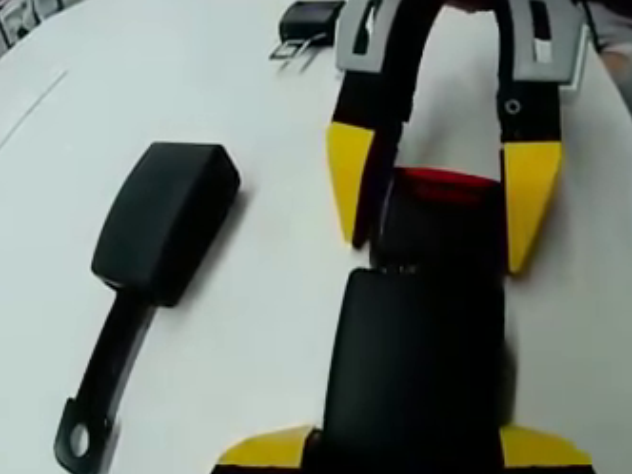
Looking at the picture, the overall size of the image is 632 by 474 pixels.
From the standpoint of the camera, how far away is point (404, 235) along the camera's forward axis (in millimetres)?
143

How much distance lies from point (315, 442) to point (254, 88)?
0.229 metres

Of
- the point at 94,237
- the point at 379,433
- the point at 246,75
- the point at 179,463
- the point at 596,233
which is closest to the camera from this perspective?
the point at 379,433

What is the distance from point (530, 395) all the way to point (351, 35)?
15.7 centimetres

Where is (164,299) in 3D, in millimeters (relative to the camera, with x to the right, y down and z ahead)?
(-65, 26, 162)

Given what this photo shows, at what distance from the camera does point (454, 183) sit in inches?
5.69

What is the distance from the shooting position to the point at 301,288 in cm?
16.1

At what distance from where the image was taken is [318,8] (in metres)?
0.272

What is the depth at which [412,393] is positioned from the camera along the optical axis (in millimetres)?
97

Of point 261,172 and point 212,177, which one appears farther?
point 261,172

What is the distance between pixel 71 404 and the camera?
14.0cm

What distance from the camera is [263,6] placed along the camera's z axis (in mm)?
366

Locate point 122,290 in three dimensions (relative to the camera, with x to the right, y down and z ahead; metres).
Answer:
(-0.086, 0.023, 0.162)

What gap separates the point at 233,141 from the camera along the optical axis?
228 mm

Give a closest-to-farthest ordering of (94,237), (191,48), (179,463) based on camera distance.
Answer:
1. (179,463)
2. (94,237)
3. (191,48)

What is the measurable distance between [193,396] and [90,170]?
183mm

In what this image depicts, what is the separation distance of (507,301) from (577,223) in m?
0.056

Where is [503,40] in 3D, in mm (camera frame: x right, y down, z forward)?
(70, -78, 131)

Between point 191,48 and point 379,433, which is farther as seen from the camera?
point 191,48

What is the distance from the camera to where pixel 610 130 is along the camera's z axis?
0.184 meters

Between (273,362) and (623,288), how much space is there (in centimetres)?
14.5

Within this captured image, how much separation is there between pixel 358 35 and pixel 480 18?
20.6 centimetres

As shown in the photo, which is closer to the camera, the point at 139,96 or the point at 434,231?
the point at 434,231
